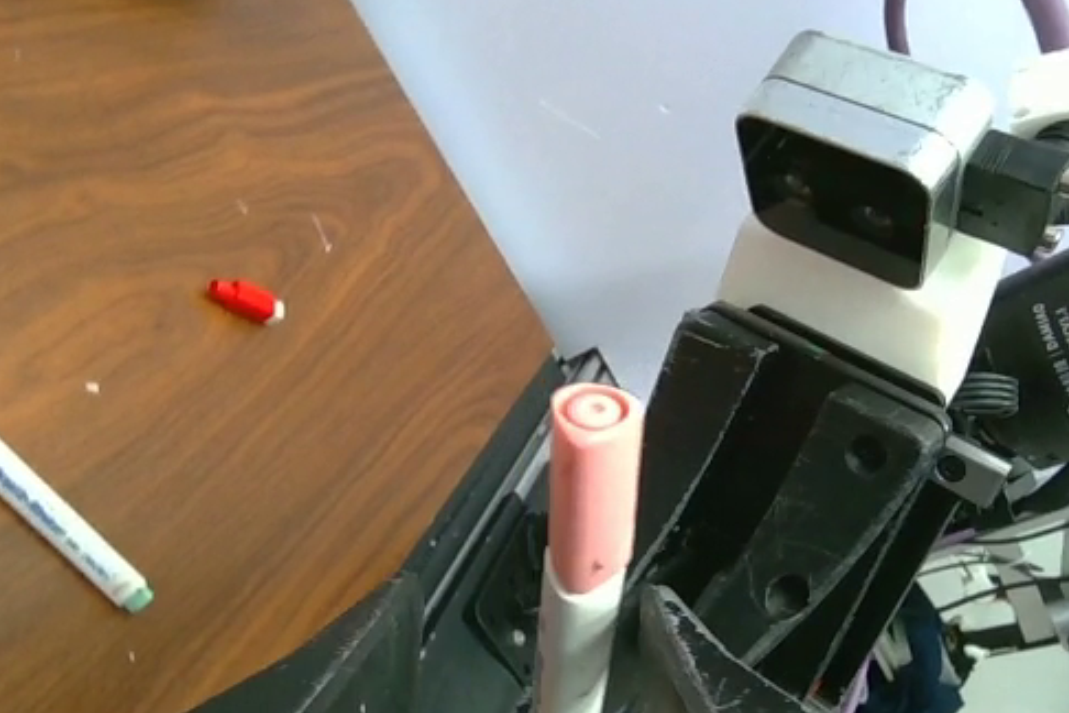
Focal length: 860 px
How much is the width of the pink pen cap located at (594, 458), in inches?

0.5 in

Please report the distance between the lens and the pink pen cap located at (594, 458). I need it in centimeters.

11.2 cm

